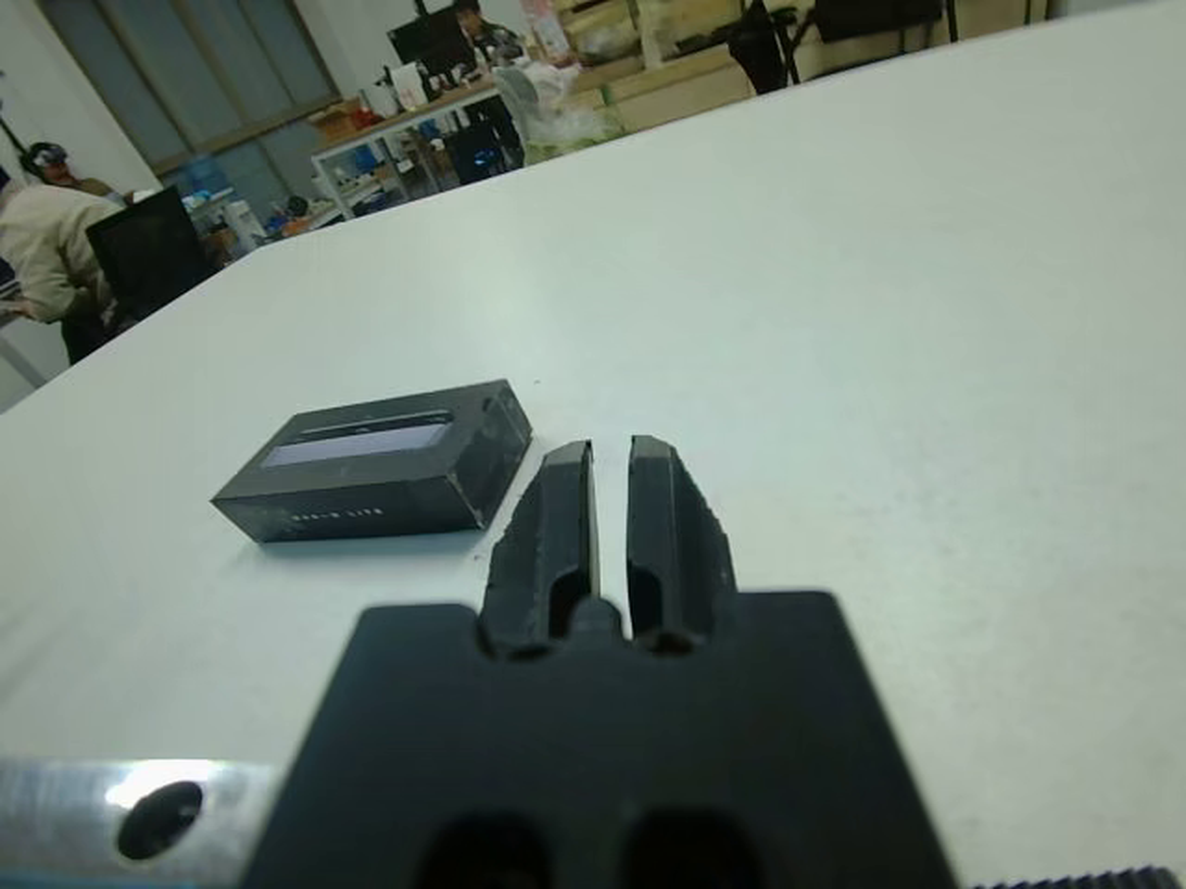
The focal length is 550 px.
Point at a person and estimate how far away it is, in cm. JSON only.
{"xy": [47, 223], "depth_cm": 157.0}
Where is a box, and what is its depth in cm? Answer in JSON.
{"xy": [373, 473], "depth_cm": 18.7}
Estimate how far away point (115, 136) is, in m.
3.018
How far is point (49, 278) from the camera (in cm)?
160.8
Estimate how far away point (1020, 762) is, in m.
0.093
